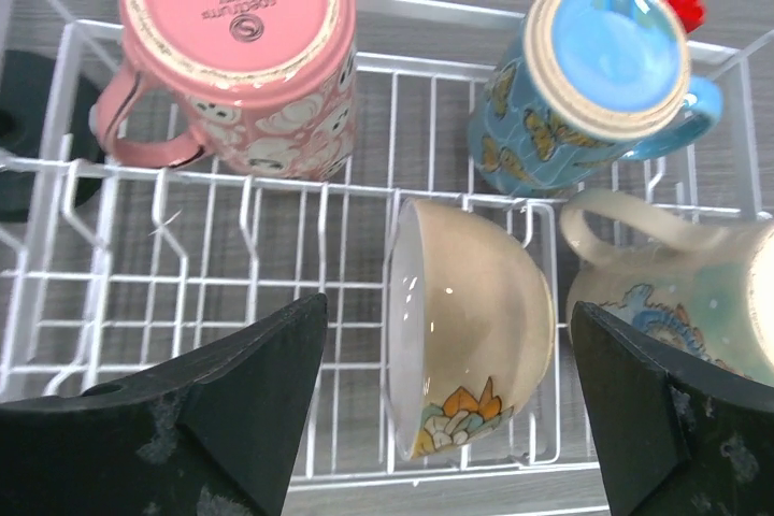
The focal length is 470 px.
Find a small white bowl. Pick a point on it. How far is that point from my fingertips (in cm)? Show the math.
Where the fingertips would meet: pixel (445, 311), depth: about 14.9 cm
Small white bowl: pixel (470, 323), depth: about 16.6 cm
Ahead = object depth - fingertip depth = 16.6 - 14.9 = 1.7 cm
Right of the fingertips: about 0.8 cm
Down from the fingertips: about 0.6 cm
Distance = sqrt(ahead^2 + right^2 + down^2) = sqrt(1.7^2 + 0.8^2 + 0.6^2) = 2.0 cm
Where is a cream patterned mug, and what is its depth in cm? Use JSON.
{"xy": [749, 301], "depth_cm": 17.6}
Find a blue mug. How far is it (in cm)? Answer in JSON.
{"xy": [593, 86], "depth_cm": 20.2}
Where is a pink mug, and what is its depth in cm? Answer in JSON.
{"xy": [255, 86], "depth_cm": 17.1}
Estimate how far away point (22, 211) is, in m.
0.28
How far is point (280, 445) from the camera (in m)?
0.11
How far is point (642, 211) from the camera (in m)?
0.23
